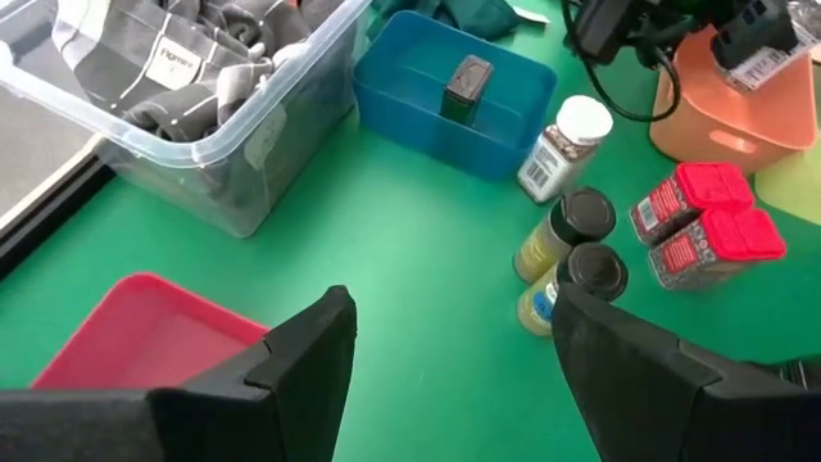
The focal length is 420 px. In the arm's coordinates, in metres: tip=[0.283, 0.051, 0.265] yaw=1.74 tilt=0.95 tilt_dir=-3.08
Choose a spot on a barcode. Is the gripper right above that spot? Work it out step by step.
Barcode: pixel (645, 205)
Going straight down, the gripper lands at: (381, 441)
Offset right in the image ≈ 0.253 m
Offset up in the image ≈ 0.211 m
Image right, in the arm's axes = (cos(yaw), sin(yaw)) = (cos(1.74), sin(1.74)) = (-0.168, 0.986)
Image up, in the arm's axes = (-sin(yaw), cos(yaw)) = (-0.986, -0.168)
Move = offset right * image right + offset up * image up = 0.253 * (-0.168, 0.986) + 0.211 * (-0.986, -0.168) = (-0.251, 0.214) m
Target = tip + move = (0.283, 0.051) + (-0.251, 0.214) = (0.032, 0.265) m
Length of the move = sqrt((-0.251)^2 + 0.214^2) = 0.330 m
Lined up (within 0.02 m)? 0.330 >= 0.02, so no
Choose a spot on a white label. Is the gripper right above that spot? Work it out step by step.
White label: pixel (172, 71)
Going straight down, the gripper lands at: (381, 441)
Offset right in the image ≈ -0.160 m
Offset up in the image ≈ 0.199 m
Image right, in the arm's axes = (cos(yaw), sin(yaw)) = (cos(1.74), sin(1.74)) = (-0.168, 0.986)
Image up, in the arm's axes = (-sin(yaw), cos(yaw)) = (-0.986, -0.168)
Move = offset right * image right + offset up * image up = -0.160 * (-0.168, 0.986) + 0.199 * (-0.986, -0.168) = (-0.169, -0.191) m
Target = tip + move = (0.283, 0.051) + (-0.169, -0.191) = (0.114, -0.140) m
Length of the move = sqrt((-0.169)^2 + (-0.191)^2) = 0.255 m
Lined up (within 0.02 m)? 0.255 >= 0.02, so no
